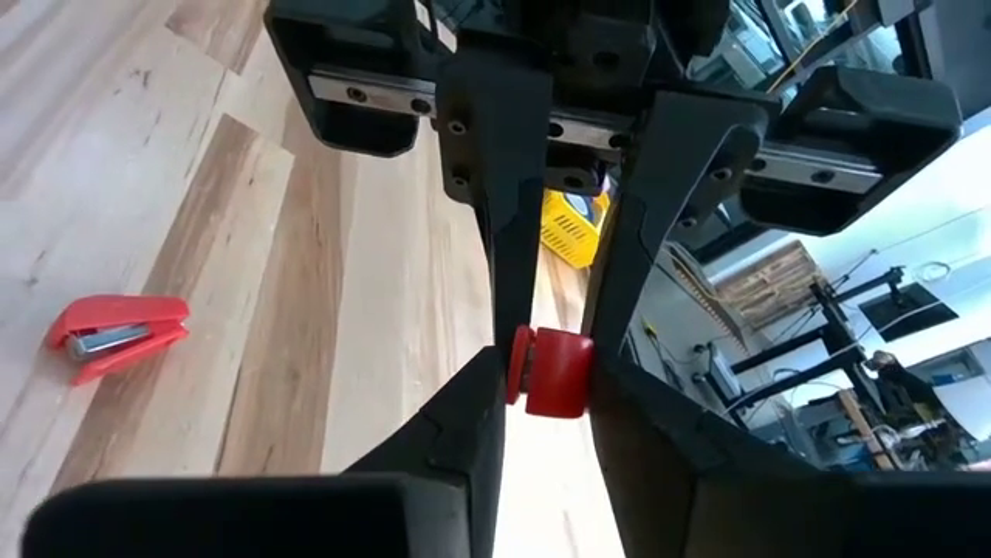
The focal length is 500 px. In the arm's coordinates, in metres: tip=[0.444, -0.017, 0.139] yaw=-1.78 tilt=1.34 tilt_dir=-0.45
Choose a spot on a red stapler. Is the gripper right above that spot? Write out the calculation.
Red stapler: at (116, 332)
Where the gripper would land: (555, 363)
Error right in the image ≈ -0.074 m
Error up in the image ≈ 0.048 m
Image right, in the arm's axes = (cos(yaw), sin(yaw)) = (cos(-1.78), sin(-1.78)) = (-0.208, -0.978)
Image up, in the arm's axes = (-sin(yaw), cos(yaw)) = (0.978, -0.208)
Move = error right * image right + error up * image up = -0.074 * (-0.208, -0.978) + 0.048 * (0.978, -0.208) = (0.062, 0.062) m
Goal = tip + move = (0.444, -0.017) + (0.062, 0.062) = (0.506, 0.045) m
Length of the move = sqrt(0.062^2 + 0.062^2) = 0.088 m
Lined up (within 0.02 m)? 0.088 >= 0.02, so no
